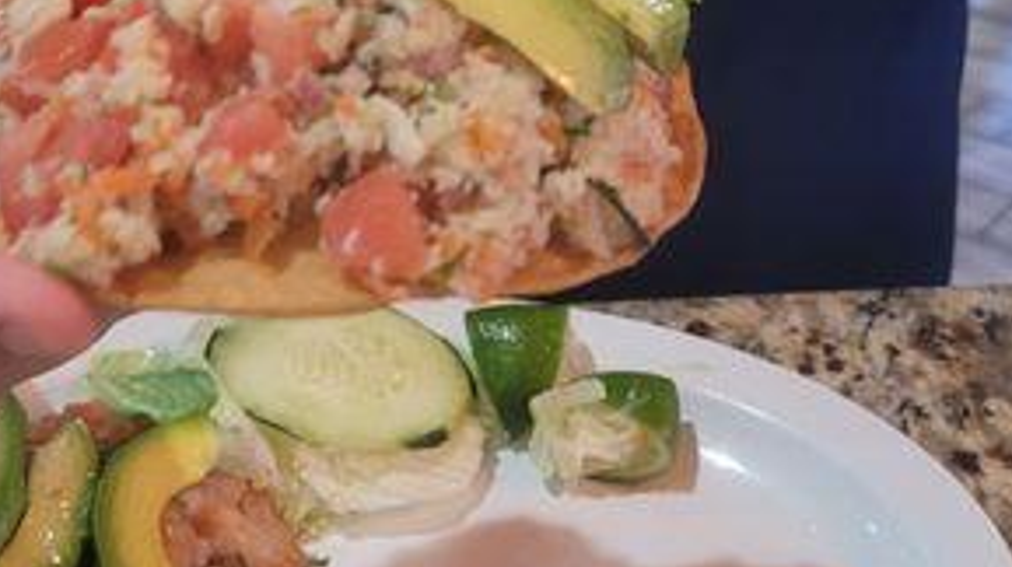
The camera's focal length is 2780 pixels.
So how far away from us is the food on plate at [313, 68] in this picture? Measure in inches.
Roughly 18.8in from the viewpoint.
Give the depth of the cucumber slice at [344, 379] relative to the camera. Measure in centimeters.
The depth is 68.9cm.
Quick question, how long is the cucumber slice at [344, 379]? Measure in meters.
It comes to about 0.067m.
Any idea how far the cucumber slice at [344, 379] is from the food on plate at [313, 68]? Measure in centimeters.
roughly 21.9cm
